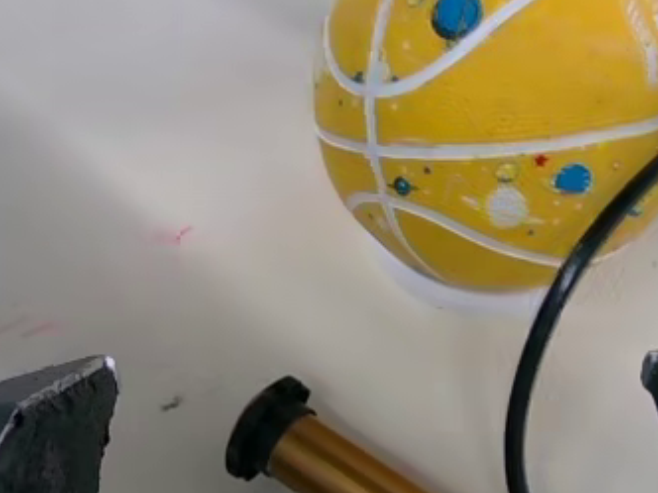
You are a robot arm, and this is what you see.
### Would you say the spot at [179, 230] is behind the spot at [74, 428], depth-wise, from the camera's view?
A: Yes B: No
A

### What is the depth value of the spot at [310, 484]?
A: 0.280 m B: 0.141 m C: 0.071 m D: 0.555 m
A

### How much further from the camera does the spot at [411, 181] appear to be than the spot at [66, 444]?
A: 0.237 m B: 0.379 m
A

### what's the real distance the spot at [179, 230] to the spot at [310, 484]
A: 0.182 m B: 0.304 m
A

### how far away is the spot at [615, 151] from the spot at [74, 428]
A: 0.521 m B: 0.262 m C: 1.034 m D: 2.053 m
B

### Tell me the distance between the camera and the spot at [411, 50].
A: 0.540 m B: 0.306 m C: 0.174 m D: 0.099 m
B

